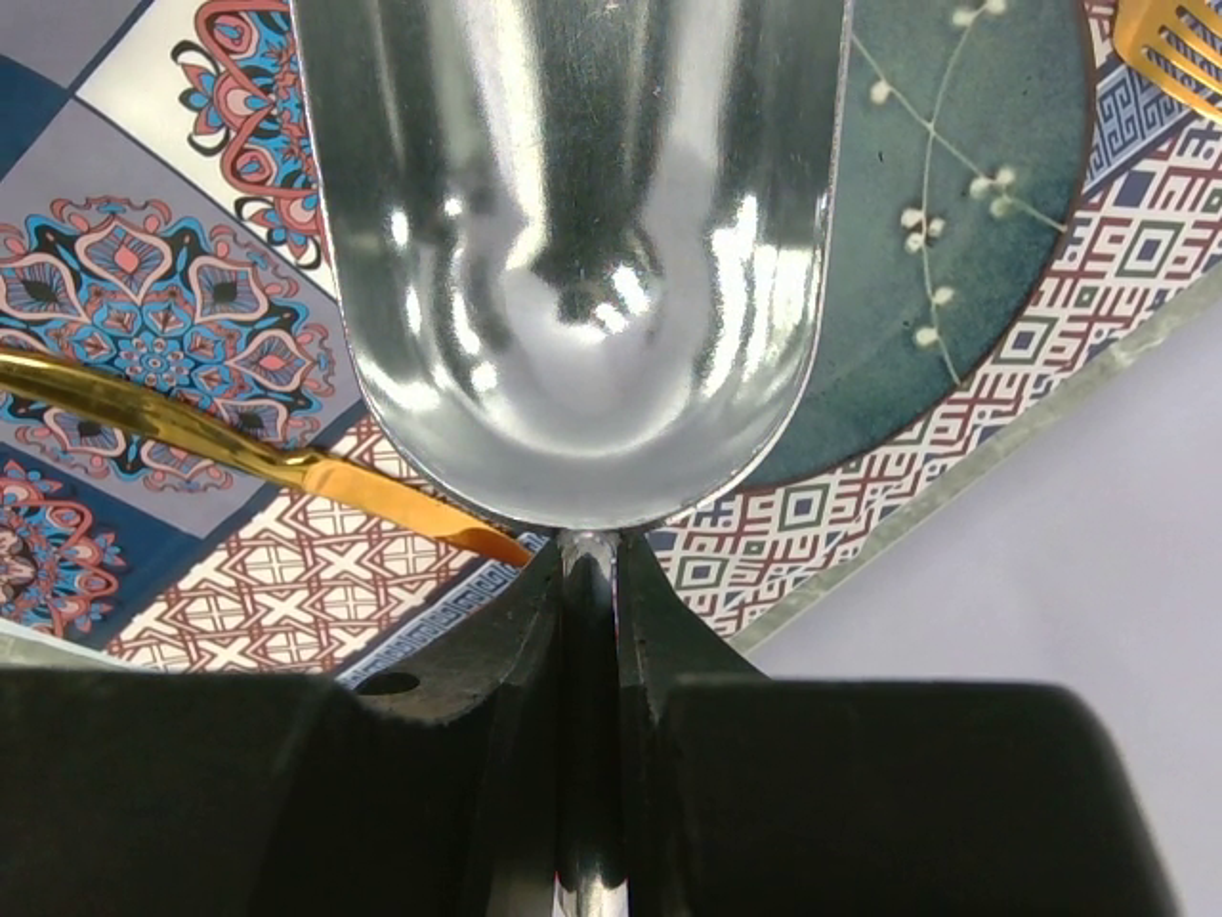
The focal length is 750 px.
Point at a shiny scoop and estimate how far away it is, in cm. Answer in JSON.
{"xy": [579, 190], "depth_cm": 10.1}
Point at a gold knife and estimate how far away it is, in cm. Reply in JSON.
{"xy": [96, 396], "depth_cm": 24.2}
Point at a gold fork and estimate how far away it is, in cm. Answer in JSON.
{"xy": [1138, 37], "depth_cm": 25.7}
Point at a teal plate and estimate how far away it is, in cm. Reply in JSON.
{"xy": [965, 144], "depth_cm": 25.6}
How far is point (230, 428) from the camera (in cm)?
26.3
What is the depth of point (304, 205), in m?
0.225
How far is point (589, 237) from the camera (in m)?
0.104
